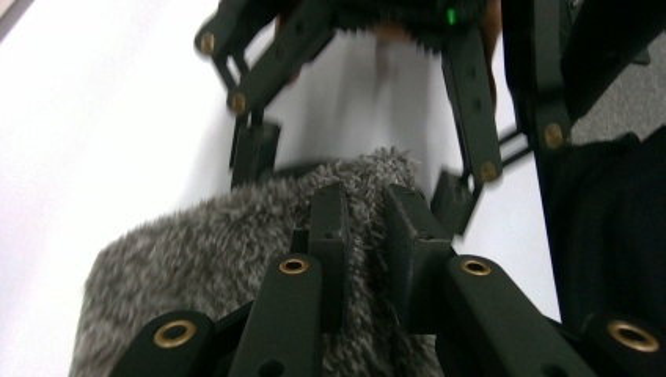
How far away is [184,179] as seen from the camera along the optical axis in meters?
0.165

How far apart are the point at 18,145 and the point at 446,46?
20.6cm

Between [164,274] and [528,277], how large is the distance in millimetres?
146

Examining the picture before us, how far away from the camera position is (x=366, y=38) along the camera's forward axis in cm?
20.2

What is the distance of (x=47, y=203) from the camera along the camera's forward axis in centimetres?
15.9

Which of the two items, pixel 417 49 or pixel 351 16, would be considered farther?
pixel 417 49

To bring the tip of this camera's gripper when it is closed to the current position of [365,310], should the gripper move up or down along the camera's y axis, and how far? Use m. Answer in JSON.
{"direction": "down", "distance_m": 0.023}

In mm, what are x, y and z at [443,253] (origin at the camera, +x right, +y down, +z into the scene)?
(23, 14, 73)

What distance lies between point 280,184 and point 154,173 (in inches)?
3.51

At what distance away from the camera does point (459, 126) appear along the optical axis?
0.114 meters

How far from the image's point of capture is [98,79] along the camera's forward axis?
0.615 feet

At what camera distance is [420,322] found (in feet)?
0.253

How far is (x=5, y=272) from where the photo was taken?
0.147m

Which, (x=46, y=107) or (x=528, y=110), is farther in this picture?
(x=46, y=107)

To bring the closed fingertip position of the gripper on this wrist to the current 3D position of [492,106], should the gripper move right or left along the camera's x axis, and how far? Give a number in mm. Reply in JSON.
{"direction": "right", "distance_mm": 41}

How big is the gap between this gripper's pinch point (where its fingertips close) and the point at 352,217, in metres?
0.016

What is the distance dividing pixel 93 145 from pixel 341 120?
12.7 centimetres

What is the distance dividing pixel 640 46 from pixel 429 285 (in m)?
0.394

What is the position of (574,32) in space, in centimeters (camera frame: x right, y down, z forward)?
(24.4, -15.8, 34.2)

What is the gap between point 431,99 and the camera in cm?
18.6

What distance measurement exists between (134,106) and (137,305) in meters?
0.131

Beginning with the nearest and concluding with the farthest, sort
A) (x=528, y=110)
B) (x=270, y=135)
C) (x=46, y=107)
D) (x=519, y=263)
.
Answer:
(x=528, y=110)
(x=270, y=135)
(x=519, y=263)
(x=46, y=107)

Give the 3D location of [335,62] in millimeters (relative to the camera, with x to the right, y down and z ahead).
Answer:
(1, -73, 195)

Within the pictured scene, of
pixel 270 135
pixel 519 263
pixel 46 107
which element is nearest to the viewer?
pixel 270 135

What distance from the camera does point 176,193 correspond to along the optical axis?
16.2cm

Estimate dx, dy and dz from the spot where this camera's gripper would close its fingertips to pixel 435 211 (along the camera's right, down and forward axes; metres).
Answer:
(0.028, 0.001, 0.012)
